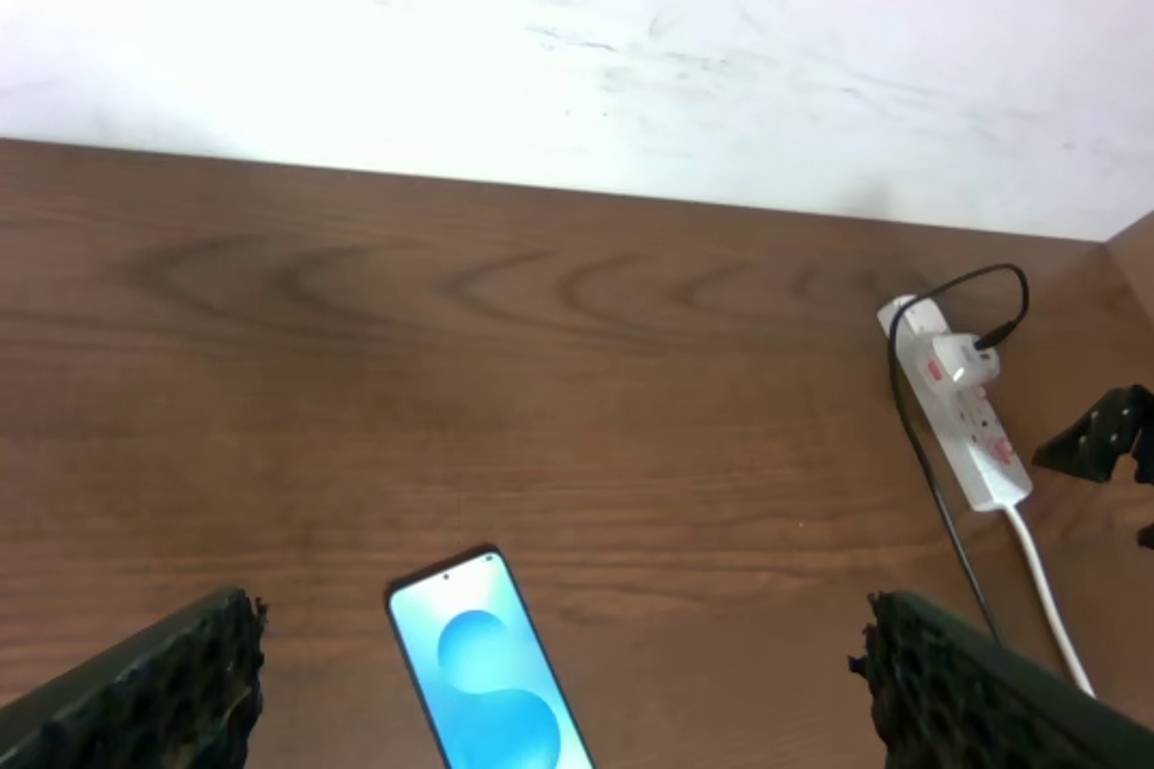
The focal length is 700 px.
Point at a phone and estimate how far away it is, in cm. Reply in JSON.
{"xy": [486, 686], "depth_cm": 39.2}
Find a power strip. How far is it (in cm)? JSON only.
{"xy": [959, 413], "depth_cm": 61.3}
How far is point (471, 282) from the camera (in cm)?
52.3
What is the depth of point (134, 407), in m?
0.399
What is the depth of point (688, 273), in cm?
60.9
